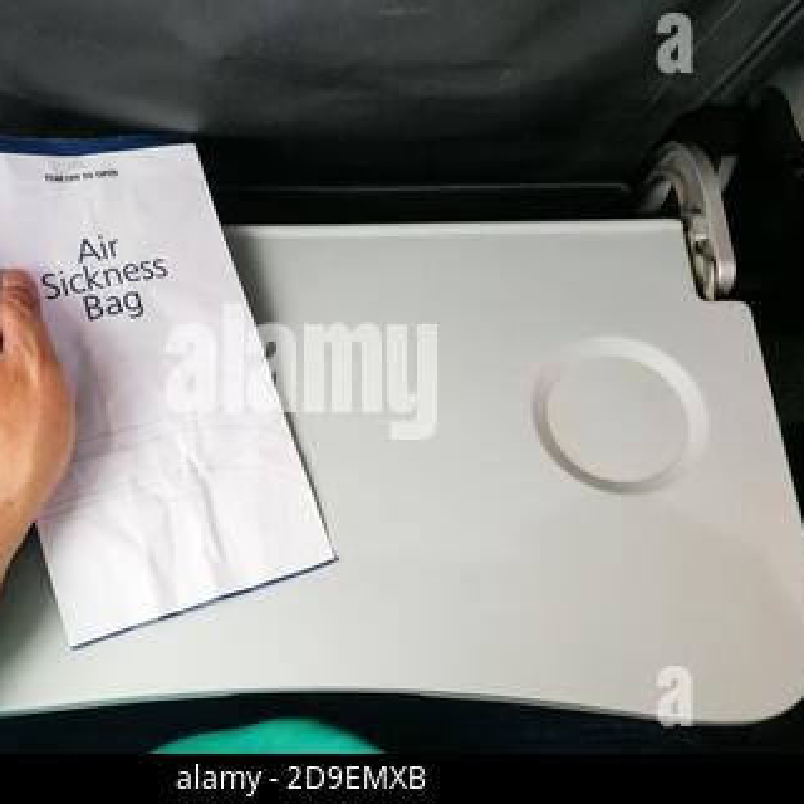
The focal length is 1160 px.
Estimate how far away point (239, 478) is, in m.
0.520
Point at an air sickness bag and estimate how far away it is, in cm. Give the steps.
Location: (146, 383)
Opposite edges: (76, 141), (212, 599)
Span in pixels = √((212 − 76)² + (599 − 141)²) = 478 px
True span ≈ 21.7 cm
Distance from the camera = focal length × true span / span in pixels = 1160 × 21.7 / 478 = 52.7 cm
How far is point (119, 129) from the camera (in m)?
0.586
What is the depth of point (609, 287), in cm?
56.9
